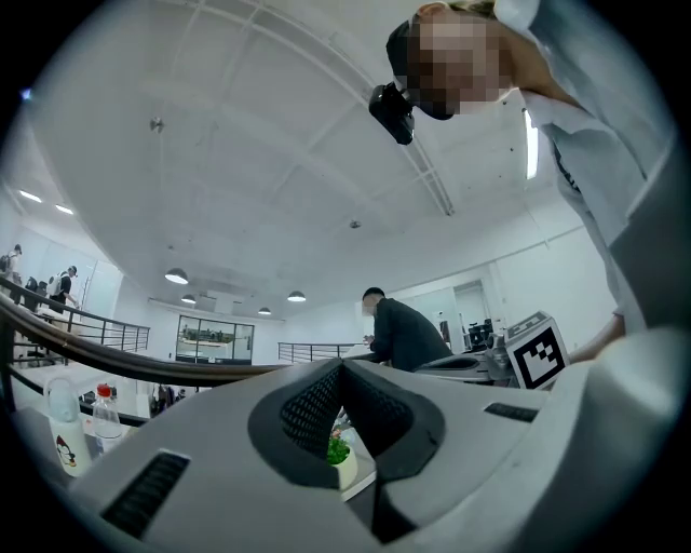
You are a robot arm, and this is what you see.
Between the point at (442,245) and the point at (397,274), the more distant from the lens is the point at (397,274).
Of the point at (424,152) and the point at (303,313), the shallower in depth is the point at (424,152).
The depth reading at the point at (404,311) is 3.6ft.
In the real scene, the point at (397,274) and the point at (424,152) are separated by 8.0ft, point to point.
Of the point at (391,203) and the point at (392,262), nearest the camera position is the point at (391,203).
